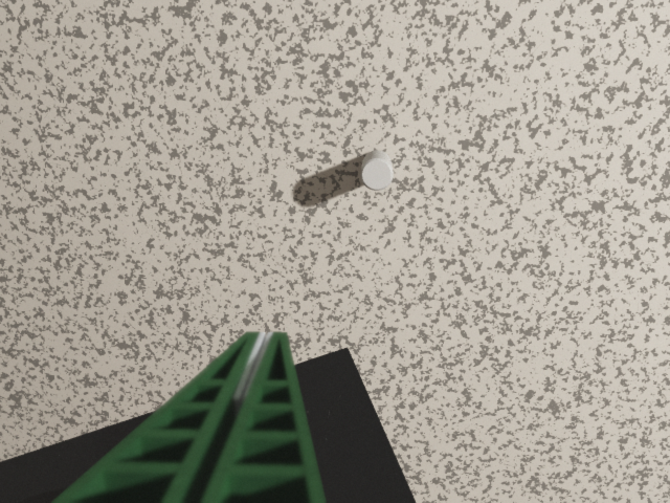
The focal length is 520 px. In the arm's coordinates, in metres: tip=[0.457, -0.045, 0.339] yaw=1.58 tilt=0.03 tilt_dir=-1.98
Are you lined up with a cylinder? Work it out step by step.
Cylinder: at (376, 170)
Going straight down, the gripper lands at: (343, 172)
Error right in the picture ≈ 0.025 m
Error up in the picture ≈ 0.009 m
Picture right, in the arm's axes = (cos(yaw), sin(yaw)) = (cos(1.58), sin(1.58)) = (-0.009, 1.000)
Picture up, in the arm's axes = (-sin(yaw), cos(yaw)) = (-1.000, -0.009)
Move = error right · picture right + error up · picture up = 0.025 · (-0.009, 1.000) + 0.009 · (-1.000, -0.009) = (-0.009, 0.025) m
Target = tip + move = (0.457, -0.045) + (-0.009, 0.025) = (0.448, -0.020) m
Length of the move = √((-0.009)² + 0.025²) = 0.027 m
Lined up (within 0.02 m)? 0.027 ≥ 0.02, so no
